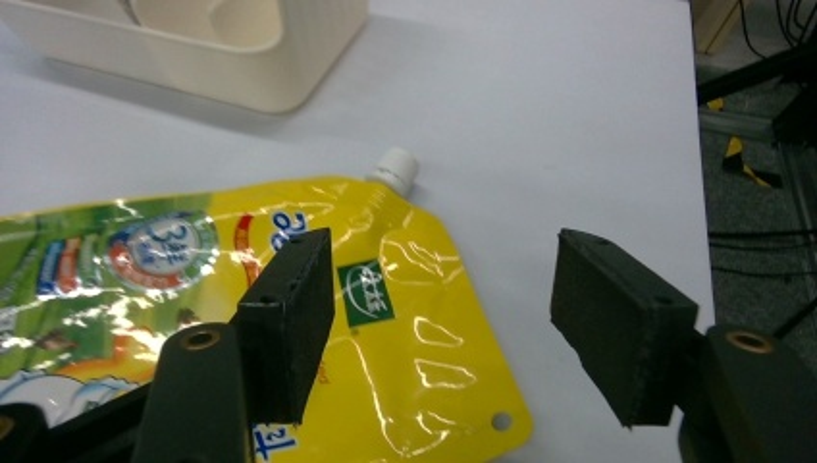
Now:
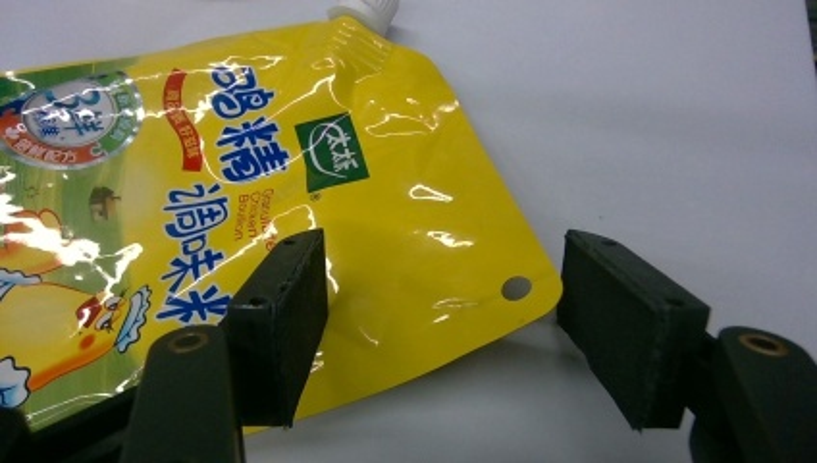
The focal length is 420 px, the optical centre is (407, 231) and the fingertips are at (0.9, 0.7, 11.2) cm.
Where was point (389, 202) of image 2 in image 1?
[410, 341]
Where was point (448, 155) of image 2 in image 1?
[452, 303]
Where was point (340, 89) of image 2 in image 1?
[371, 239]
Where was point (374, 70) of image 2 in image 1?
[398, 226]
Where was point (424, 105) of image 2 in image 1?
[435, 258]
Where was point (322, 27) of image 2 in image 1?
[359, 187]
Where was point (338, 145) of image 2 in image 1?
[369, 286]
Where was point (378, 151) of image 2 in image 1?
[401, 296]
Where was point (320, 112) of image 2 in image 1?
[356, 258]
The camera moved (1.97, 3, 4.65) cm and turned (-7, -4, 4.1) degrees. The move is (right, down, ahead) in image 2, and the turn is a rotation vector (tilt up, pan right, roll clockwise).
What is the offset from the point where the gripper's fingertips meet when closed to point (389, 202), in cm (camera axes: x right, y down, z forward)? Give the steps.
In image 1: (410, 341)
Lens distortion: small
Without the rotation = (410, 341) rotated by (7, 4, -4.1) degrees = (445, 286)
Shift in y = 286 − 202 = 84 px
Pixels from centre = 286 − 231 = 55 px
Depth = (focal length × move down − pixels from centre × move ahead) / shift = (420 × 3 − 55 × 4.65) / 84 = (1260 − 255.75) / 84 = 1004.25 / 84 = 12.0 cm
Right of the camera = (x − centre x) × depth / focal length = (389 − 407) × 12.0 / 420 = -0.5 cm
Down from the camera = (y − centre y) × depth / focal length = (202 − 231) × 12.0 / 420 = -0.8 cm
From the fingertips = (right, down, depth) − fingertips = (-0.5, -0.8, 12.0) − (0.9, 0.7, 11.2) = (-1.4, -1.5, 0.8) cm
Between the fingers? maybe
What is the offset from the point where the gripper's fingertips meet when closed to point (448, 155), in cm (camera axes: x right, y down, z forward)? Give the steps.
In image 1: (452, 303)
Lens distortion: small
Without the rotation = (452, 303) rotated by (7, 4, -4.1) degrees = (484, 247)
Shift in y = 247 − 155 = 92 px
Pixels from centre = 247 − 231 = 16 px
Depth = (focal length × move down − pixels from centre × move ahead) / shift = (420 × 3 − 16 × 4.65) / 92 = (1260 − 74.4) / 92 = 1185.6 / 92 = 12.9 cm
Right of the camera = (x − centre x) × depth / focal length = (448 − 407) × 12.9 / 420 = 1.3 cm
Down from the camera = (y − centre y) × depth / focal length = (155 − 231) × 12.9 / 420 = -2.3 cm
From the fingertips = (right, down, depth) − fingertips = (1.3, -2.3, 12.9) − (0.9, 0.7, 11.2) = (0.4, -3.0, 1.7) cm
Between the fingers? no
